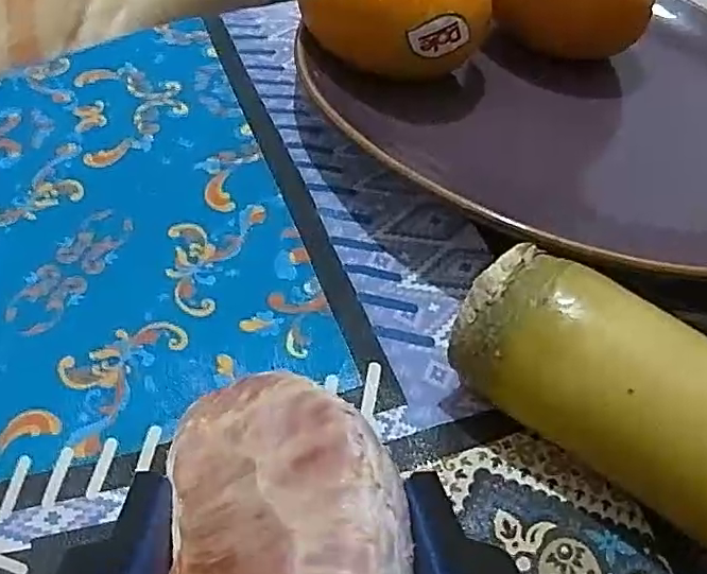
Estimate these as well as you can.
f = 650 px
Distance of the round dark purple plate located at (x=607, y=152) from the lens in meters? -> 0.195 metres
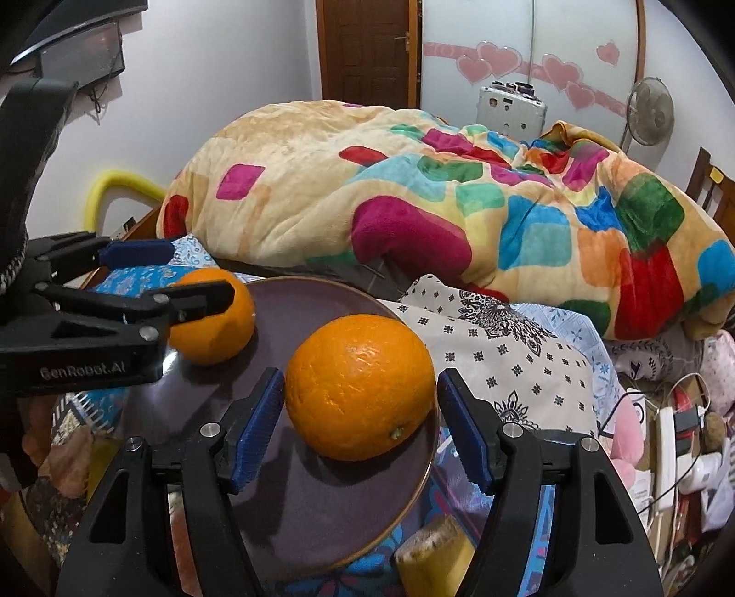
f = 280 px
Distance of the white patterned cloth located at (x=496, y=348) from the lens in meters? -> 0.167 metres
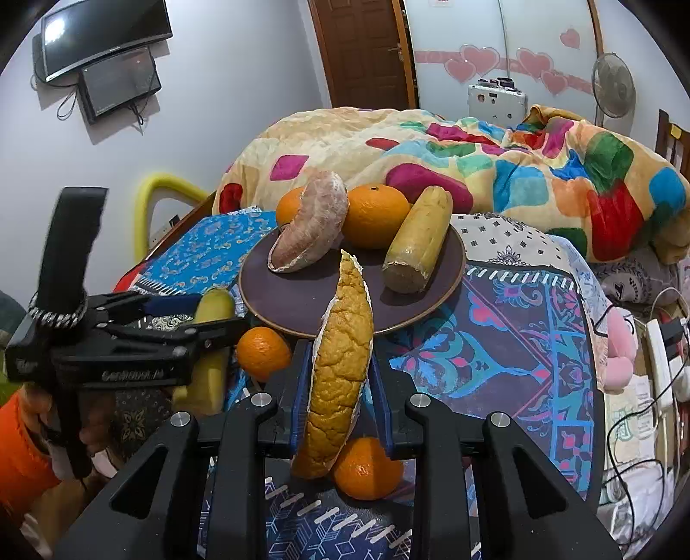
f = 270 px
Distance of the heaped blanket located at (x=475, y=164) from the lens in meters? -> 0.441 metres
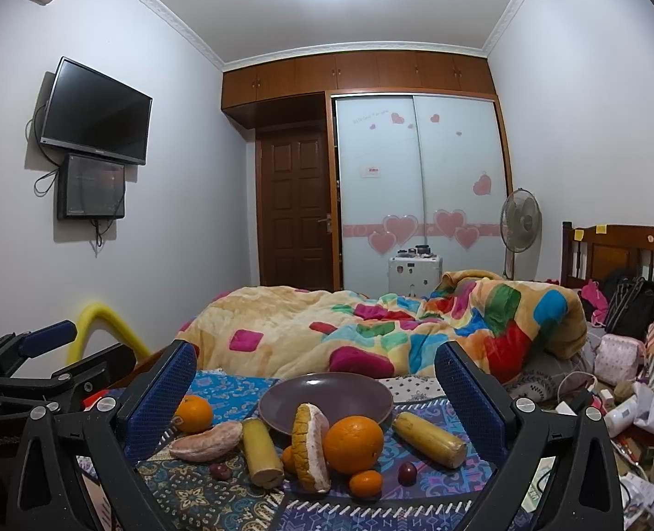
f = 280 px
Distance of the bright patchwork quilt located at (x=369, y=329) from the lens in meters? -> 0.904 metres
